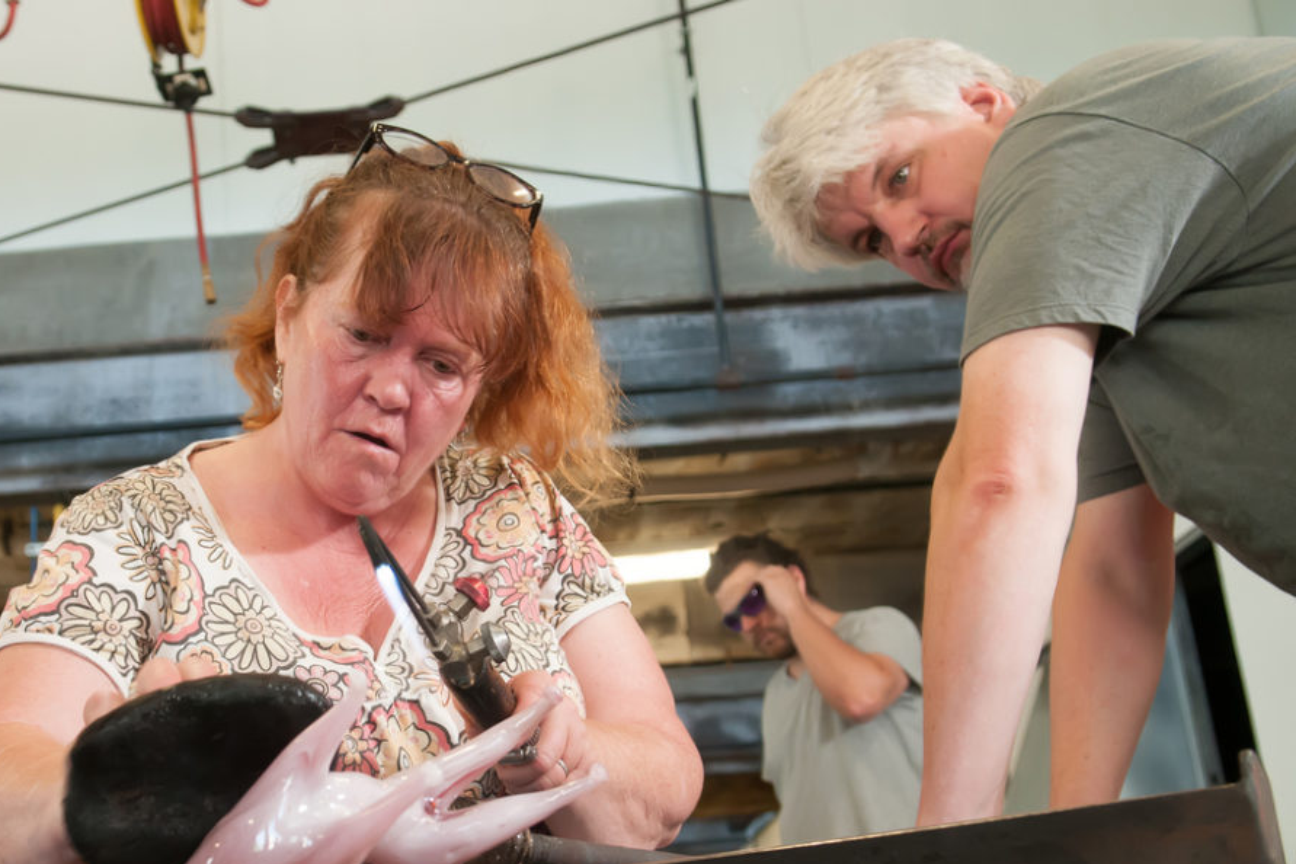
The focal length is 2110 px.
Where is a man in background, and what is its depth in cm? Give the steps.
Location: (828, 696)
Opposite edges: (761, 536), (883, 829)
Size in the image = √((883 − 761)² + (829 − 536)²) = 317 px
Actual size ≈ 57.4 cm
Depth = focal length × actual size ÷ size in the image = 2110 × 57.4 ÷ 317 = 382.1 cm
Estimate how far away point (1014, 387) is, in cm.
170.5
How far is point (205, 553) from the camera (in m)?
1.694
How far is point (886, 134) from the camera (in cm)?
209.7
